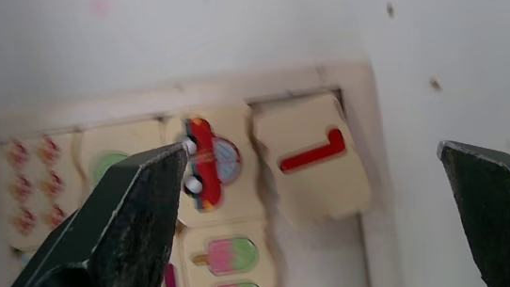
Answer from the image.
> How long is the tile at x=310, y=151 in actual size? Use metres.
Roughly 0.037 metres.
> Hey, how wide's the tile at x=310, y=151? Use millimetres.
Roughly 26 millimetres.
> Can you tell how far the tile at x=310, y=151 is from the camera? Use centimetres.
Roughly 11.1 centimetres.
